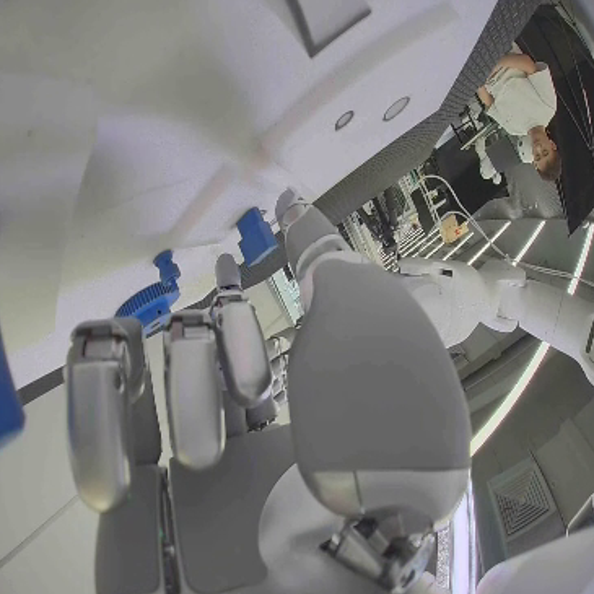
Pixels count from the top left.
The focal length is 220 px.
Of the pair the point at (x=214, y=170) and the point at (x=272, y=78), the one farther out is the point at (x=214, y=170).
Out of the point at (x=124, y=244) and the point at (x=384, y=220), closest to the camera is the point at (x=124, y=244).
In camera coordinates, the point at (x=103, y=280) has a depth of 10 cm.
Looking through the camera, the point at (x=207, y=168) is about 9 cm away.
